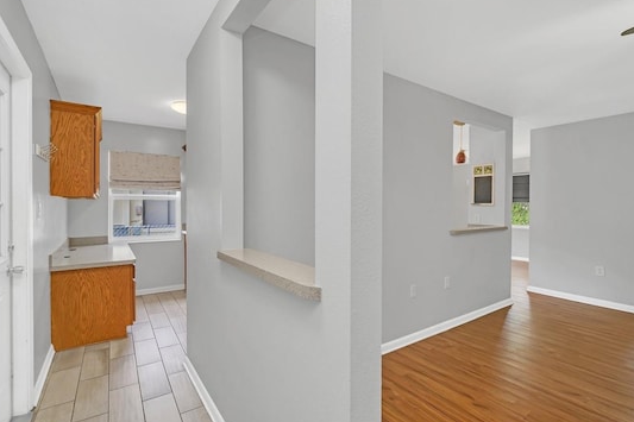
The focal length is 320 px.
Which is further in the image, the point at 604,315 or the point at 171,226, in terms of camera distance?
the point at 171,226

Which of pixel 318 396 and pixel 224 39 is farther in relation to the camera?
pixel 224 39

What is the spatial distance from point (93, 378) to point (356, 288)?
259 cm

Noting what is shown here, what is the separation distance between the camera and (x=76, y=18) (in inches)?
82.8

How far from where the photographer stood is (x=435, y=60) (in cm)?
270

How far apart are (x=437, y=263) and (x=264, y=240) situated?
80.8 inches

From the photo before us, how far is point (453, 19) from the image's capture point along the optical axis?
2.13 metres

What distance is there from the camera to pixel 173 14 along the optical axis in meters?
2.07

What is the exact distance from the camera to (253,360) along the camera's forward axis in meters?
1.49

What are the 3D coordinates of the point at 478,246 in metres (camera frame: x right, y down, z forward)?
(1.95, 0.43, 3.83)

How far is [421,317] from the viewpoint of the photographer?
320 centimetres

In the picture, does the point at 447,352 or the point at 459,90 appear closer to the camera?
the point at 447,352

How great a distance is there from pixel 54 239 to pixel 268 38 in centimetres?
285

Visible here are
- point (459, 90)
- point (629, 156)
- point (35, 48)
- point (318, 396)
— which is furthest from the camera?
point (629, 156)

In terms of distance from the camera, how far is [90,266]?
116 inches

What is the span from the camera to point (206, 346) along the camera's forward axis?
6.94 ft

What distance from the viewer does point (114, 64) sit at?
279 centimetres

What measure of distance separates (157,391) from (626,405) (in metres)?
3.23

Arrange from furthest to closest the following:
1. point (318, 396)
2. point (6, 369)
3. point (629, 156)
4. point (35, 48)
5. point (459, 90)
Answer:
point (629, 156), point (459, 90), point (35, 48), point (6, 369), point (318, 396)

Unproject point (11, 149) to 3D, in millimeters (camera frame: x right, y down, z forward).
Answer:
(-1911, -385, 1955)

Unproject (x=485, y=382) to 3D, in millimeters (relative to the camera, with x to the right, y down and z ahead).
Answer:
(1287, 1309, 2407)

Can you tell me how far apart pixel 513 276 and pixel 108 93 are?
7270 mm

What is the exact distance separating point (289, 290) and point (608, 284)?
520 cm
